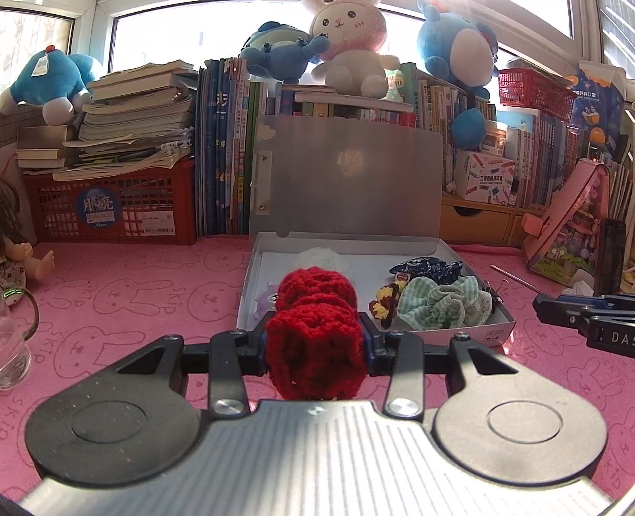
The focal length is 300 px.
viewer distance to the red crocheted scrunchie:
10.5 centimeters.
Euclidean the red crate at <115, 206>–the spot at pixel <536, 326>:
67.9 centimeters.
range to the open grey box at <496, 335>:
27.7 centimeters.
